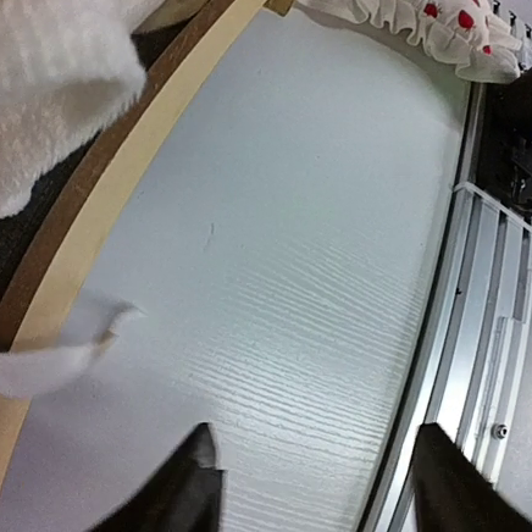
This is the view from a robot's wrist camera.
To put the pillow located at x=408, y=0 at the image centre by turning the camera, should the camera turn left or right?
right
If the gripper is at the image centre, which way, left or right, must it move in the image to get away from the aluminium rail located at x=493, y=314?
left
